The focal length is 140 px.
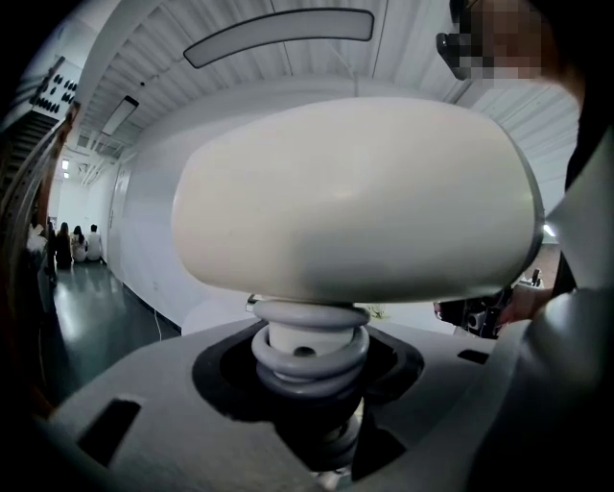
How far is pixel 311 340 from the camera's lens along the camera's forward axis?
6.2 cm

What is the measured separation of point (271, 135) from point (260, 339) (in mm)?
101

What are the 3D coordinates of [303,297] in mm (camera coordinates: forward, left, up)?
(62, 2, -24)

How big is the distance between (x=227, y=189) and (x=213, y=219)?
15mm

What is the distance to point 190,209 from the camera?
0.203ft

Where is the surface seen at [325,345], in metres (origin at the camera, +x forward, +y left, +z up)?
(0.061, -0.009, -0.049)

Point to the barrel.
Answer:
(355, 196)

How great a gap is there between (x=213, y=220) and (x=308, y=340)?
7.2cm

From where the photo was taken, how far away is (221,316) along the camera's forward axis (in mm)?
567

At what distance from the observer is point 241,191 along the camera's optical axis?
0.055 meters

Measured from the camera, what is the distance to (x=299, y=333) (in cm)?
6.3

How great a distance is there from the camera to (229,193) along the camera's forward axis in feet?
0.184

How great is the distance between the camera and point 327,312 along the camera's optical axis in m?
0.060

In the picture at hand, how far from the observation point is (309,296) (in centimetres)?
6.1
